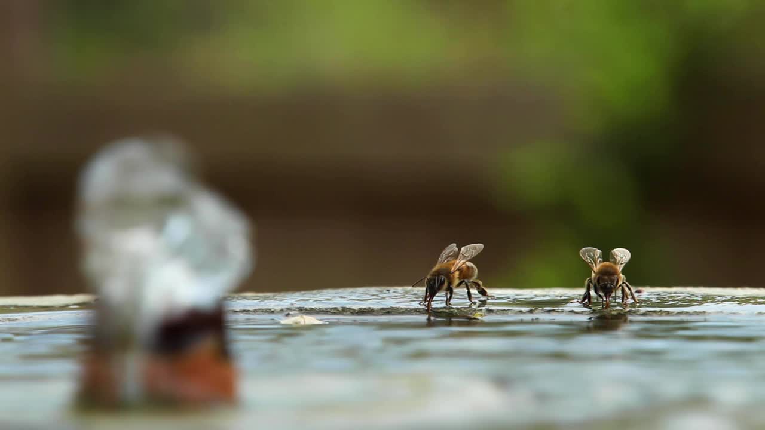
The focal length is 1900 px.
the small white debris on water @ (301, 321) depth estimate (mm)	302
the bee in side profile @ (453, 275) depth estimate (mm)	352
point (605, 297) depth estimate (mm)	337
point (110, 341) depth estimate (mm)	221
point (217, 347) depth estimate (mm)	224
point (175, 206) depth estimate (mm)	227
